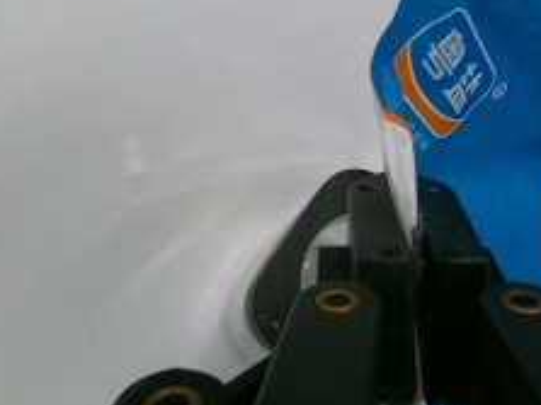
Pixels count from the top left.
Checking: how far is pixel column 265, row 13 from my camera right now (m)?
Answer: 0.305 m
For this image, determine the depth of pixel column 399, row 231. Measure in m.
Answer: 0.092 m
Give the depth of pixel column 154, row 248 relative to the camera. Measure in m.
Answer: 0.251 m
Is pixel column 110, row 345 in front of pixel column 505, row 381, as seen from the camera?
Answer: Nope
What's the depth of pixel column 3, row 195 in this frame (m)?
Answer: 0.245 m
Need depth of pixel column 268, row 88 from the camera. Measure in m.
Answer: 0.291 m
